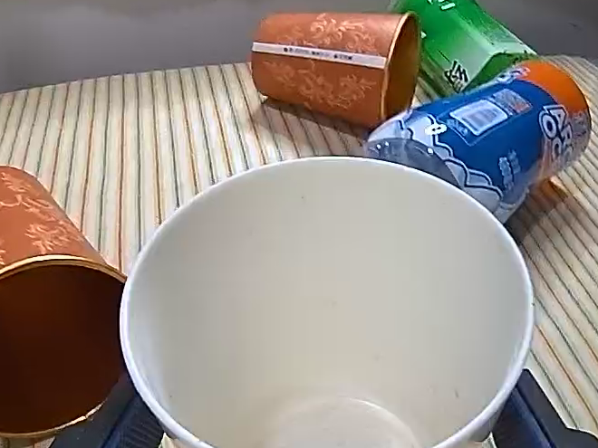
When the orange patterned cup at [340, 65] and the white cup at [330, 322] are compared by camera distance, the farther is the orange patterned cup.
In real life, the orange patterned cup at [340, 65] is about 100 millimeters long.
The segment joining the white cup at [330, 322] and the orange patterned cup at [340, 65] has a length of 176 millimeters.
